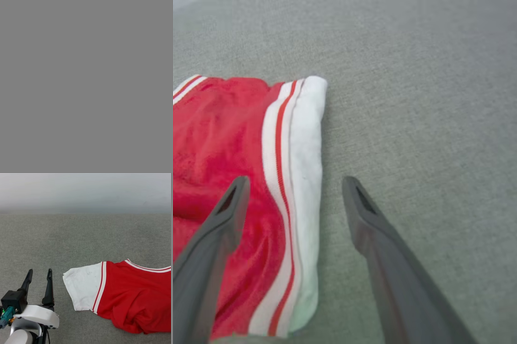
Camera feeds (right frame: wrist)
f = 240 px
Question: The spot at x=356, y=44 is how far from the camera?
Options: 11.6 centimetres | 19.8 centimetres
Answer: 19.8 centimetres

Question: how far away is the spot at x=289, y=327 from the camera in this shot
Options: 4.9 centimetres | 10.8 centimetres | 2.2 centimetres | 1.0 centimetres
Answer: 10.8 centimetres

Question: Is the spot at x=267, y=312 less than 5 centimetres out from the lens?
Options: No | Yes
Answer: No

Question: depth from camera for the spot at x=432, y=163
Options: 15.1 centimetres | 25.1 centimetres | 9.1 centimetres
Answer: 15.1 centimetres

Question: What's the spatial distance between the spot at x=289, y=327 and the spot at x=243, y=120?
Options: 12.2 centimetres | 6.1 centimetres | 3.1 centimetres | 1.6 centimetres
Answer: 12.2 centimetres

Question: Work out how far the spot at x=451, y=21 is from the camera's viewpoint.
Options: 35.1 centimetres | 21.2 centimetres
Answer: 21.2 centimetres

